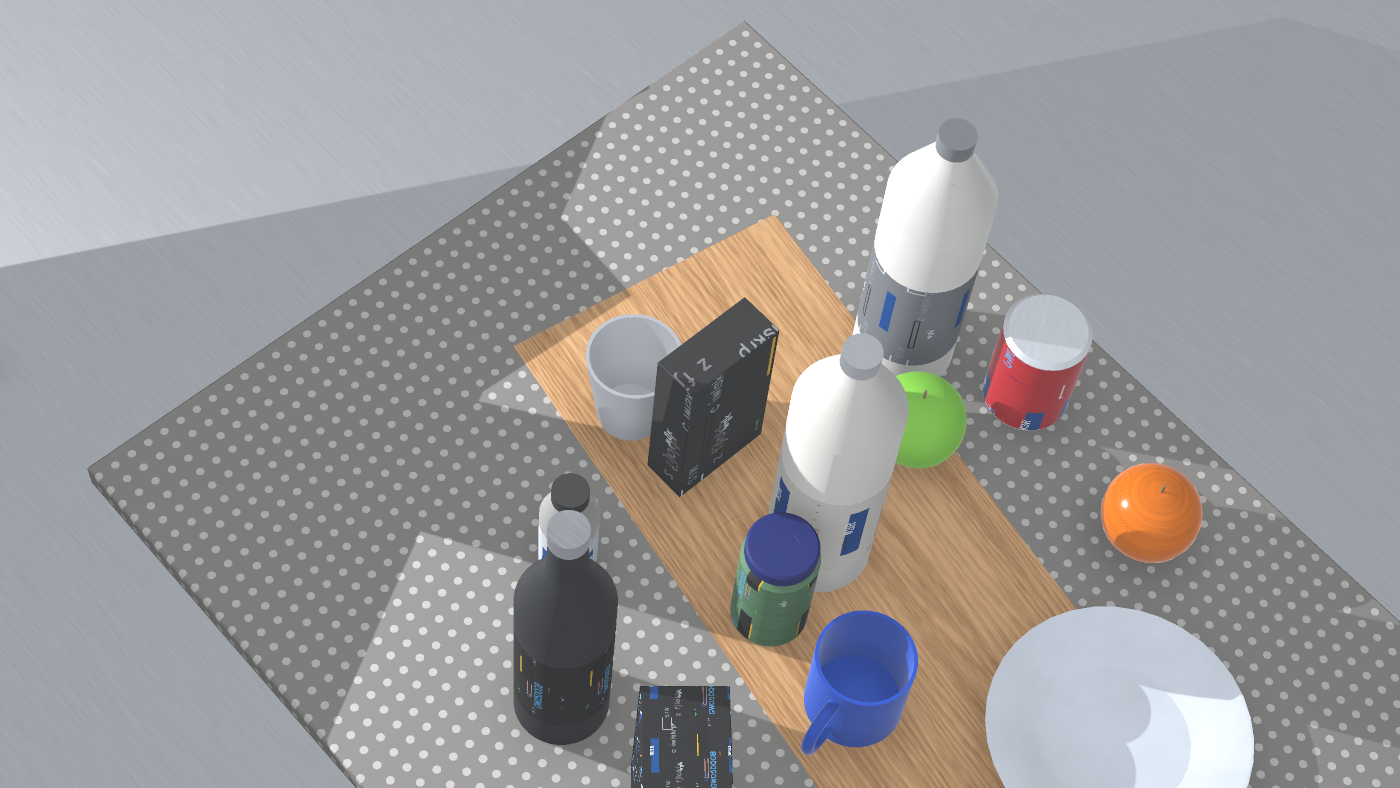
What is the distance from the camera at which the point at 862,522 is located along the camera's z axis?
6.340 feet

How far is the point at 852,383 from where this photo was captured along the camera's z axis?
70.55 inches

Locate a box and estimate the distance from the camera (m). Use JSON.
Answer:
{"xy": [711, 396], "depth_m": 1.946}

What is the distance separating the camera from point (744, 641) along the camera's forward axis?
200.2 centimetres

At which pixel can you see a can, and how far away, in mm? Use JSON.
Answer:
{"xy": [1037, 361], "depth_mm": 2023}

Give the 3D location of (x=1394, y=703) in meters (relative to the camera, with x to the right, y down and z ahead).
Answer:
(0.562, 0.251, 2.013)

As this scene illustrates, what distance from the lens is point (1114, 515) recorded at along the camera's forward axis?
202.0 cm

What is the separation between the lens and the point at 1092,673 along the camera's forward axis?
200.4cm

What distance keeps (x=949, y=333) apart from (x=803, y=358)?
139mm

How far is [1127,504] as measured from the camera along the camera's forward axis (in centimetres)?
201.2

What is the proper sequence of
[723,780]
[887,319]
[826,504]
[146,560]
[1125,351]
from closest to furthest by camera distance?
[723,780], [826,504], [887,319], [146,560], [1125,351]

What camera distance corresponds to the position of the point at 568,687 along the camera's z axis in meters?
1.850

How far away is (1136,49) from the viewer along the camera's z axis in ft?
11.140

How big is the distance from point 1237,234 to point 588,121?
864 millimetres

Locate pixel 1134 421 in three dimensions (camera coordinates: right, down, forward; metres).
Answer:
(0.372, 0.024, 2.129)

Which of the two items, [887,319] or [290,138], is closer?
[887,319]

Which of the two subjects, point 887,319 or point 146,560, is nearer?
point 887,319

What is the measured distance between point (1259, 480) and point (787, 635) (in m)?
1.257

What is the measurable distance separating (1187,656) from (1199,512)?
11.7cm
